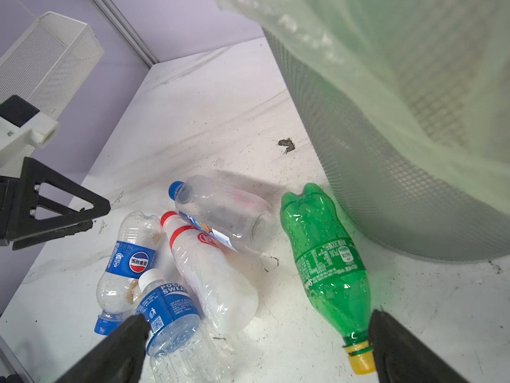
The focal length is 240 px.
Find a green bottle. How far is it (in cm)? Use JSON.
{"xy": [327, 264], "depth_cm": 20.9}
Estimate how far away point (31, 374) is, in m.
0.381
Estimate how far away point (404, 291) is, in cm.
22.8
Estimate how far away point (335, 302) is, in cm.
20.1
